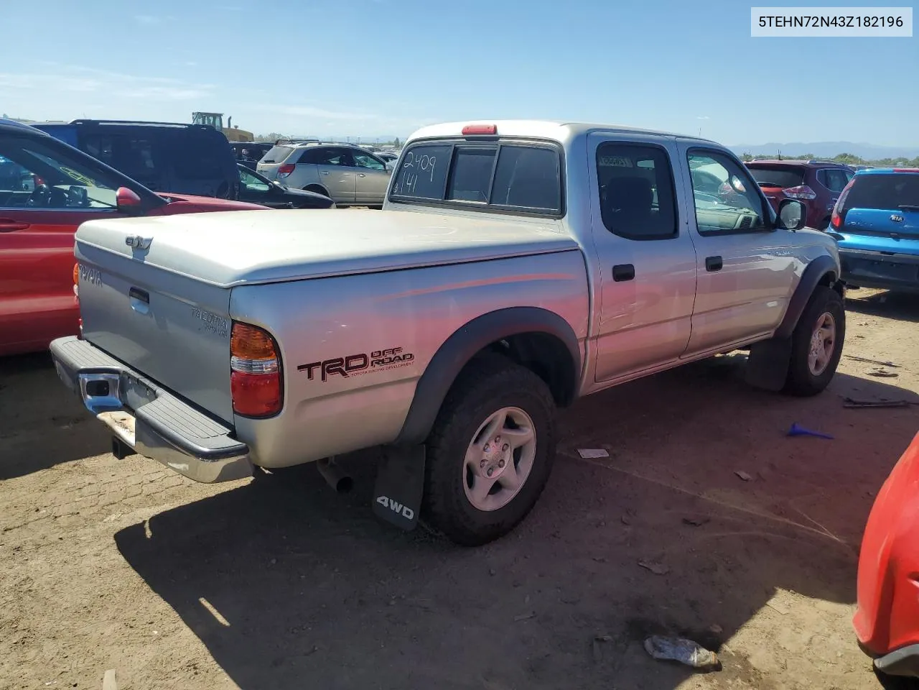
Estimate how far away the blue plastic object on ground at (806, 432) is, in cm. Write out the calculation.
Edge pixels: (786, 434), (833, 437)
Physical span ≈ 32.2 cm
Span in the image = √((833 − 786)² + (437 − 434)²) = 47 px
Focal length ≈ 740 px
Distance from the camera = focal length × physical span / span in the image = 740 × 32.2 / 47 = 507.0 cm
